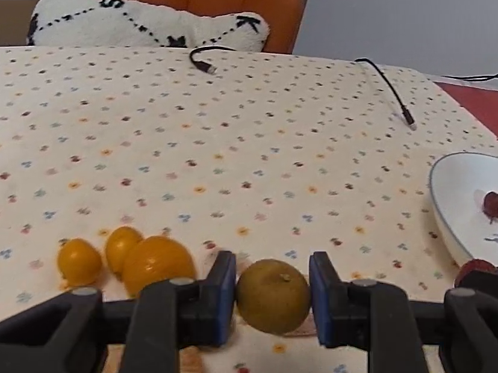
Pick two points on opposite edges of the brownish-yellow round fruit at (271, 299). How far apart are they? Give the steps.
Real size ≈ 2.3 cm
Edges: (261, 331), (284, 262)
Apparent size = √((284 − 261)² + (331 − 262)²) = 73 px
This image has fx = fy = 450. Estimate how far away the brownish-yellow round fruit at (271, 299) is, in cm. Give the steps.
Distance = focal length × real size / apparent size = 450 × 2.3 / 73 = 14.2 cm
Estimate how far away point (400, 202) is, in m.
0.370
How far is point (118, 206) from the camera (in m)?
0.283
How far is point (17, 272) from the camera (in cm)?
21.6
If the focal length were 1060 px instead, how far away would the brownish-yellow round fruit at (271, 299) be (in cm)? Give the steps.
Distance = focal length × real size / apparent size = 1060 × 2.3 / 73 = 33.4 cm
